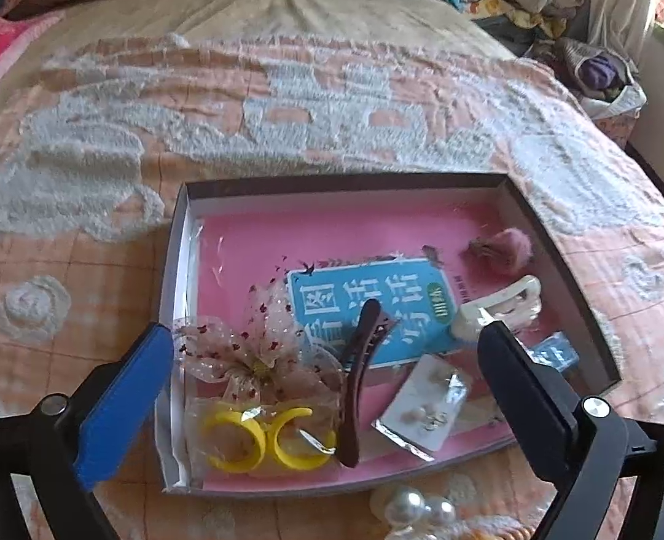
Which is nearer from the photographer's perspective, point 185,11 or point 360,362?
point 360,362

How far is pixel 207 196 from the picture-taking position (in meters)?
0.288

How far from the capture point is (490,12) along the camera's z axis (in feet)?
3.950

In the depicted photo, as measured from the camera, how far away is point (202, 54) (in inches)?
18.04

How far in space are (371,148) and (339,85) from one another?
143mm

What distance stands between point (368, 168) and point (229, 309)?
7.91 inches

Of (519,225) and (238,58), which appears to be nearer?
(519,225)

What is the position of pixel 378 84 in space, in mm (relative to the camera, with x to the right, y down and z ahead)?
(67, -259, 485)

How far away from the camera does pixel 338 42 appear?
543mm

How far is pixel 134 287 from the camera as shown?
254 mm

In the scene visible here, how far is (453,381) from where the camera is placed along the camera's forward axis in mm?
229

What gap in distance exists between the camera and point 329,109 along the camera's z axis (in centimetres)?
42.7

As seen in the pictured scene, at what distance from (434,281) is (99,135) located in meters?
0.382

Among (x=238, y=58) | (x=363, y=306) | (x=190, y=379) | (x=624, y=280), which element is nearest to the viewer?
(x=190, y=379)

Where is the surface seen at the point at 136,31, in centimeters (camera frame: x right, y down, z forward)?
(-39.6, -46.7, 57.0)

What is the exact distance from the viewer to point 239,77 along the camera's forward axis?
17.42 inches

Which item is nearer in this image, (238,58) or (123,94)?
(123,94)

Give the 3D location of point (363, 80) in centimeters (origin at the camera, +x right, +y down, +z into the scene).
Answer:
(4.7, -26.7, 48.7)

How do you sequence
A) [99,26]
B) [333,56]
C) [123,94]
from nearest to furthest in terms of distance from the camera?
[123,94]
[333,56]
[99,26]

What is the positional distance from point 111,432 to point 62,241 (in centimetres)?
27.1

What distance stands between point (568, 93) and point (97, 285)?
807 millimetres

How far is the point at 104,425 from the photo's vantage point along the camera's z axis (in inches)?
2.73

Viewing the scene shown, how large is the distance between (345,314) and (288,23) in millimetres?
624
